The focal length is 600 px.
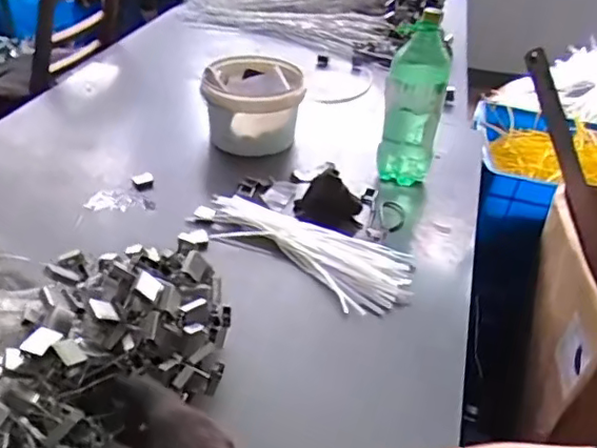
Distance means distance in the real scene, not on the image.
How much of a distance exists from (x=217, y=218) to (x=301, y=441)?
1.281 feet

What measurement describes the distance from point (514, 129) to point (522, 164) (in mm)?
95

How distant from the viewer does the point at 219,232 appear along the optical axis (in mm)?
964

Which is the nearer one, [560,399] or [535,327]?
[560,399]

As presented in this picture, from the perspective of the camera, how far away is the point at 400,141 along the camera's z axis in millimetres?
1060

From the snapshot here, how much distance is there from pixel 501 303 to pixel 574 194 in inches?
9.17

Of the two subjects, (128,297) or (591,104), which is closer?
(128,297)

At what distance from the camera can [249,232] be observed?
3.129 ft

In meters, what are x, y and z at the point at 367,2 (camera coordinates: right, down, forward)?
(0.181, -0.578, 1.545)

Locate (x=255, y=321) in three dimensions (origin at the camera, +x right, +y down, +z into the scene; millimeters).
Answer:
(-58, 130, 806)

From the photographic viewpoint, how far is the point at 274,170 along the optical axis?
1.221 metres

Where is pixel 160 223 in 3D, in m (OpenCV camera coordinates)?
(-0.227, -0.001, 0.977)

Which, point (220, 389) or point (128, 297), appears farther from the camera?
point (220, 389)

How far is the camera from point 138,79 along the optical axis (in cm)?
150.5

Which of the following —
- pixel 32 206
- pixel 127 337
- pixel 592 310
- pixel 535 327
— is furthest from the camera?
pixel 535 327

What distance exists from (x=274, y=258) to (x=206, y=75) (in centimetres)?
39.5

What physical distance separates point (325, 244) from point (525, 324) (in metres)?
0.455

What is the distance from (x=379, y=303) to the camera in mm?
858

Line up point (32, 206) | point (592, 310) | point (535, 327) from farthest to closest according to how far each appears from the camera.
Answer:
1. point (535, 327)
2. point (32, 206)
3. point (592, 310)

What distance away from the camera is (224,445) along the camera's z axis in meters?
0.546

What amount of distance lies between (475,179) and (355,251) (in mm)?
372

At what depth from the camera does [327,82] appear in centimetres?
146.6

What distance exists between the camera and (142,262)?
0.661m
